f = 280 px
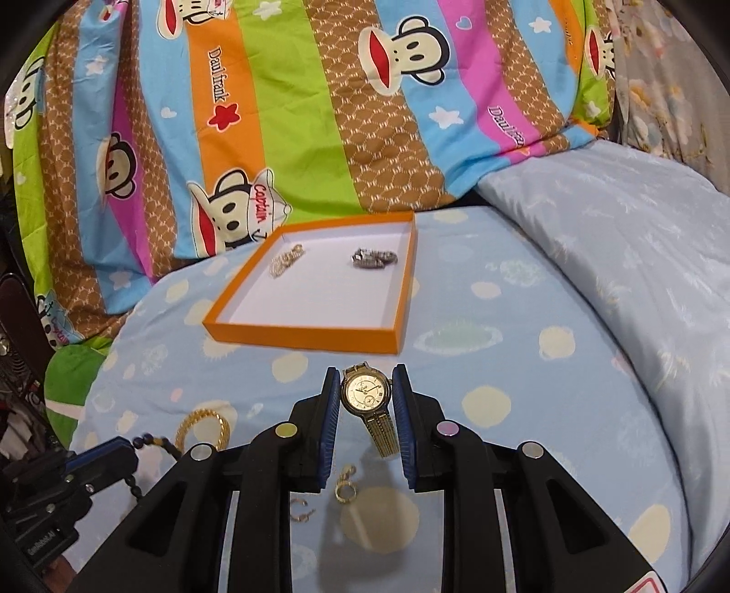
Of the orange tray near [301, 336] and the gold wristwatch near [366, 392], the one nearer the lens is the gold wristwatch.
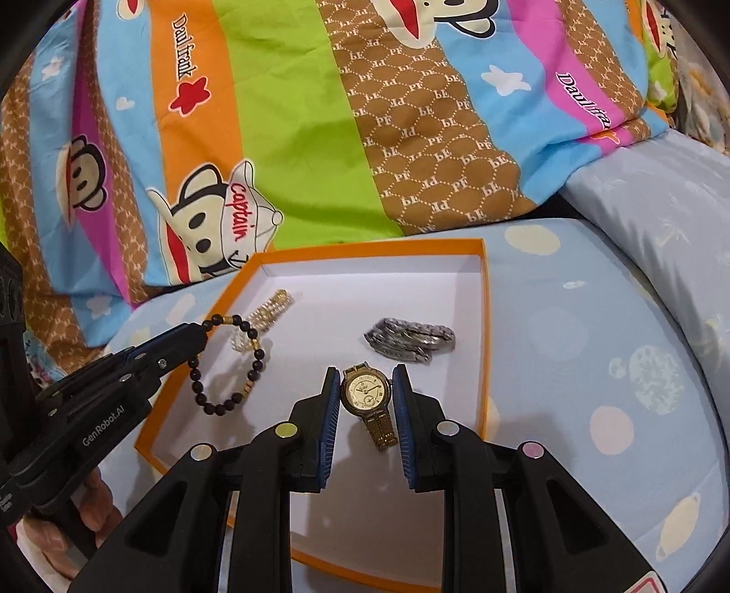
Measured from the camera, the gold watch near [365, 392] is 11.4 centimeters away.
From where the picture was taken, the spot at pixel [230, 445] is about 15.4 centimeters away.
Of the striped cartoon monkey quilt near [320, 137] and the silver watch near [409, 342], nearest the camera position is the silver watch.
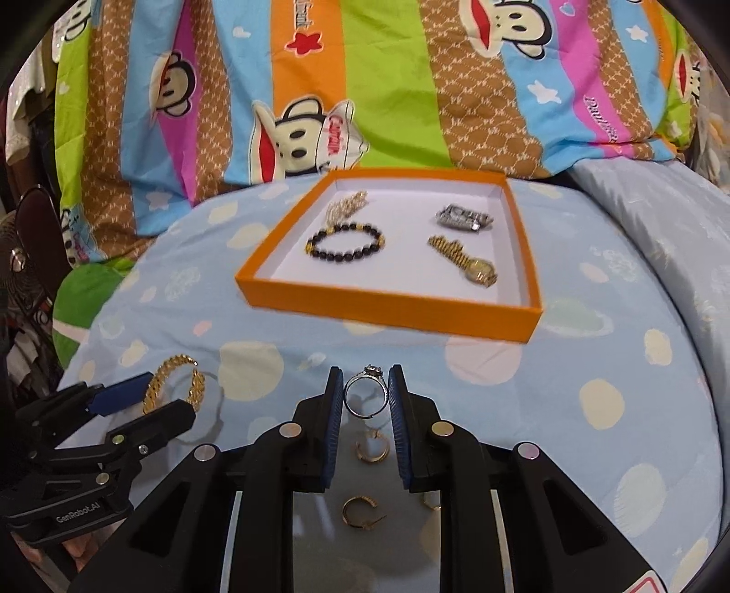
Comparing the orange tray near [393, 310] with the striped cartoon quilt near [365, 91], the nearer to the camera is the orange tray.
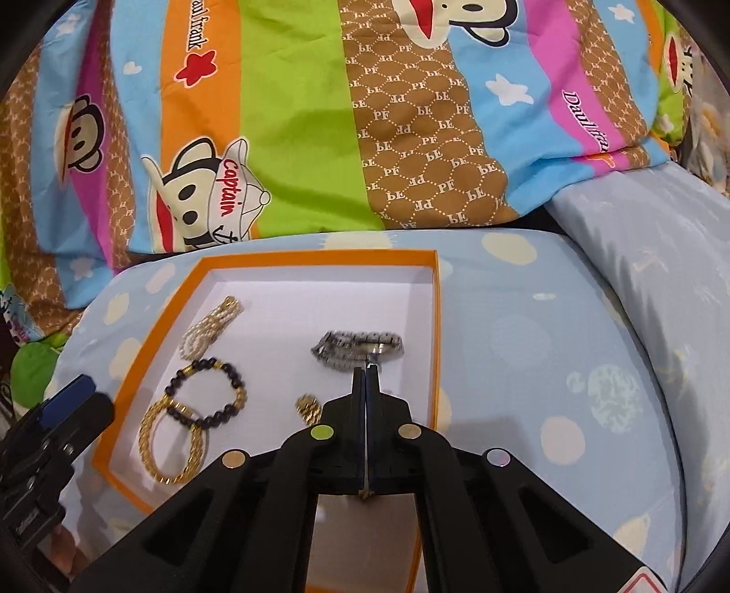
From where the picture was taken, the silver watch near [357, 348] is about 16.6 centimeters away.
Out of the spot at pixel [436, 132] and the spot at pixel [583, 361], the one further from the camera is the spot at pixel [436, 132].
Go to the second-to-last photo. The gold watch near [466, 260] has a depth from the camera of 21.2 centimeters.
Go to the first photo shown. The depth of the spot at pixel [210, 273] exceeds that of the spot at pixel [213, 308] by 12.8 centimeters.
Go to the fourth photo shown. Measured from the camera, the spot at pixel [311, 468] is 6.7 centimeters away.
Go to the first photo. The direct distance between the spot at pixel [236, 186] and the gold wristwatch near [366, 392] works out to 50.7 centimeters.
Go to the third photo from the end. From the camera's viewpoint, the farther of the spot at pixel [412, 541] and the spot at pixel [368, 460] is the spot at pixel [368, 460].
